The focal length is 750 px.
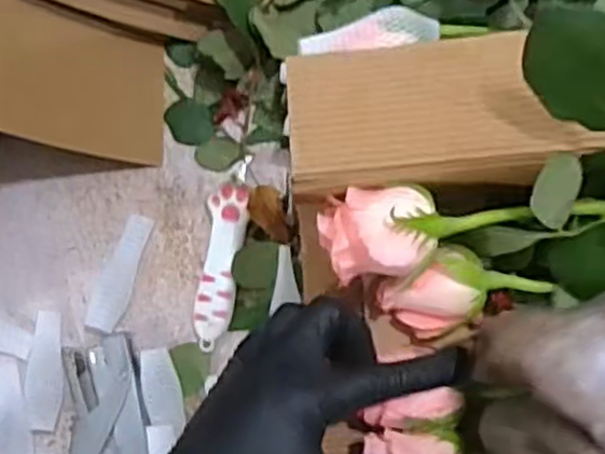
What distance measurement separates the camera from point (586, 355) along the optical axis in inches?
10.61

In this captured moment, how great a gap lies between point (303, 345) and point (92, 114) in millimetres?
346

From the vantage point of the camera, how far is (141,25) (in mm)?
552

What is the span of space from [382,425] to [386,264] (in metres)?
0.083

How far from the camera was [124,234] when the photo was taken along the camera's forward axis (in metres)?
0.542

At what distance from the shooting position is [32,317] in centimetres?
54.5

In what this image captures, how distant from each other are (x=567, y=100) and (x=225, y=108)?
295 mm

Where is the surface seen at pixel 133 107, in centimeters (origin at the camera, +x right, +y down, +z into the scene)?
(-14.7, -10.1, 64.9)

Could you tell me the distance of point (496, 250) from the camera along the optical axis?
1.192 ft

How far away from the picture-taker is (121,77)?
2.086ft

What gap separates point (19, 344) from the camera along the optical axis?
1.736 ft

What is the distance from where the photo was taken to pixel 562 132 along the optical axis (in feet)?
1.098

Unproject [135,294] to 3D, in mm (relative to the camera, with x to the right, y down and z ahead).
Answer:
(-123, 50, 536)

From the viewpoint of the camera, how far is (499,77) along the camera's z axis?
0.339 metres

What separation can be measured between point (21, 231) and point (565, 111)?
0.401m

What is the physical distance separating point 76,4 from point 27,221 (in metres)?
0.161

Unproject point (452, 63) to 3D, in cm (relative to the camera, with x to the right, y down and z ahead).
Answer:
(6.2, -6.8, 34.1)
